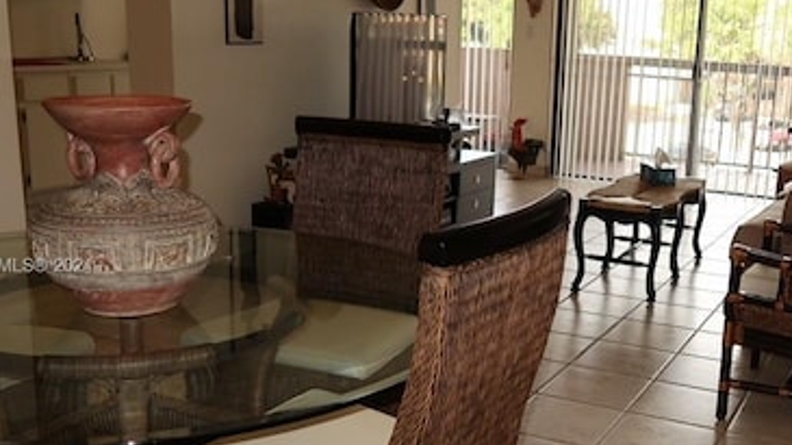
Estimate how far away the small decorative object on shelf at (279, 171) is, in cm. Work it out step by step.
Endpoints: (286, 146), (283, 203)
Real size ≈ 26.2 cm
Size in the image = √((286 - 283)² + (203 - 146)²) = 57 px
Focal length ≈ 970 px
Depth = focal length × real size / size in the image = 970 × 26.2 / 57 = 445.9 cm
